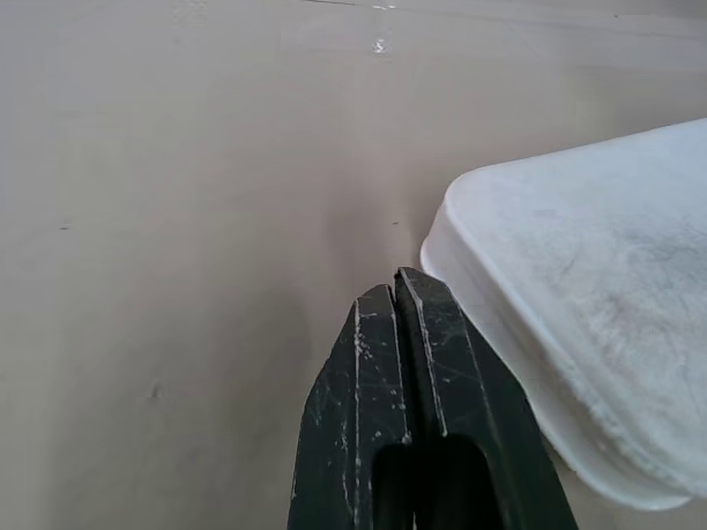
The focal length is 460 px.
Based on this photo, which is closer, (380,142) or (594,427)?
(594,427)

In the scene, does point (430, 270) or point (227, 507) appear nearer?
point (227, 507)

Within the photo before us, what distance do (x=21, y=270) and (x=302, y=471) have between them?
92mm

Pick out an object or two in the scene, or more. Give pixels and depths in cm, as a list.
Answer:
- flat white plastic box (597, 304): 9.4 cm

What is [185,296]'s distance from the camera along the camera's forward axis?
0.111m

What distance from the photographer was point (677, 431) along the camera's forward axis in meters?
0.079

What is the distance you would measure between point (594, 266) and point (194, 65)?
0.483ft

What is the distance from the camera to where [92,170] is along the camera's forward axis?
0.129 metres

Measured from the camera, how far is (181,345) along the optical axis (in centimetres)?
10.4

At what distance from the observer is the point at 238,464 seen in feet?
0.295

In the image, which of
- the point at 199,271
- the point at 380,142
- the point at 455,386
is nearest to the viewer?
the point at 455,386

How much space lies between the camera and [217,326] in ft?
0.352

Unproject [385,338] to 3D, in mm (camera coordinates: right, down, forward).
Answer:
(5, 12, 71)

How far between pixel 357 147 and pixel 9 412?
0.385 ft

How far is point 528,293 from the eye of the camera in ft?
0.312

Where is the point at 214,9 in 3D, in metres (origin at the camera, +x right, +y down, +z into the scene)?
(-0.058, -0.106, 0.188)

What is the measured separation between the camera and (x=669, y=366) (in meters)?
0.086

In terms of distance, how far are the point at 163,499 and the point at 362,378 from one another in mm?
52
